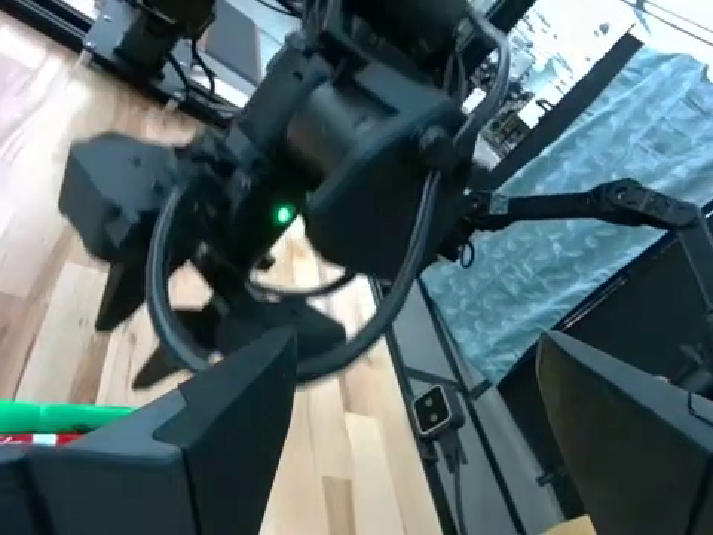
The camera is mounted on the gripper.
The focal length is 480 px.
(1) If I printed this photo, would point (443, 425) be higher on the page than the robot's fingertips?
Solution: No.
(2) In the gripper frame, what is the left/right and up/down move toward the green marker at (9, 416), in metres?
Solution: The gripper should go 0.224 metres left and 0.115 metres down.
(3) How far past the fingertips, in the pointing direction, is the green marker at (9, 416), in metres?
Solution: That'd be 0.130 metres.
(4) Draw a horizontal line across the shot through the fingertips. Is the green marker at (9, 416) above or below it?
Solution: The green marker at (9, 416) appears below the fingertips in the shot.
